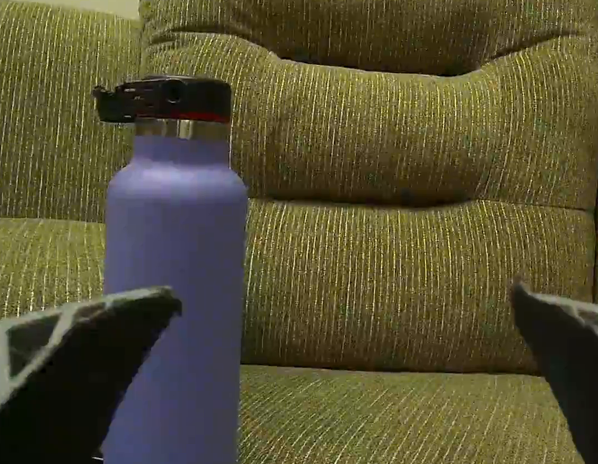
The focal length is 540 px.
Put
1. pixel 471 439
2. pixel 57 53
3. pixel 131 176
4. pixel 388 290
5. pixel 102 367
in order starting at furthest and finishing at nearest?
pixel 57 53
pixel 388 290
pixel 471 439
pixel 131 176
pixel 102 367

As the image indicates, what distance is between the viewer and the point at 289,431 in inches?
18.92

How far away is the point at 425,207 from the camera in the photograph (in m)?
0.719

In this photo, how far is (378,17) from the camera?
0.734 meters

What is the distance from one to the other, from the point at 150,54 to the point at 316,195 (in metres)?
0.316

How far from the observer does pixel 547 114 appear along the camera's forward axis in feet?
2.247

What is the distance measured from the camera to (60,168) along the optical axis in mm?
744

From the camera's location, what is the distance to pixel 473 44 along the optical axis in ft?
2.458

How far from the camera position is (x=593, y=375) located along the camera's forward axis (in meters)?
0.083

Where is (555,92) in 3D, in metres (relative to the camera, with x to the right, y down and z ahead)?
(0.351, -0.186, 0.691)

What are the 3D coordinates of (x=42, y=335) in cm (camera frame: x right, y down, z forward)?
(-3.9, 1.6, 8.4)

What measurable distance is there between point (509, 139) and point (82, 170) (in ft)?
1.934

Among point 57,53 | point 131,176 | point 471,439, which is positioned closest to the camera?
point 131,176

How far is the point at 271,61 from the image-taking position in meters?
0.730

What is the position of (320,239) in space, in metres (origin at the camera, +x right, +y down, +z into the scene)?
(0.026, 0.012, 0.691)

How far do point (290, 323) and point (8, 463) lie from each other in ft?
1.983

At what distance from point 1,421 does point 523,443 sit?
0.491m

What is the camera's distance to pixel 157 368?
269 millimetres

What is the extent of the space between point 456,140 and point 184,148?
50.6 cm

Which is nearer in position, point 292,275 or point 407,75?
point 292,275

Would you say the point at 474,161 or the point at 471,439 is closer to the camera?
the point at 471,439

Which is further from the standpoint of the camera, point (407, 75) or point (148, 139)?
point (407, 75)

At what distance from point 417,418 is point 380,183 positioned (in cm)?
31.3
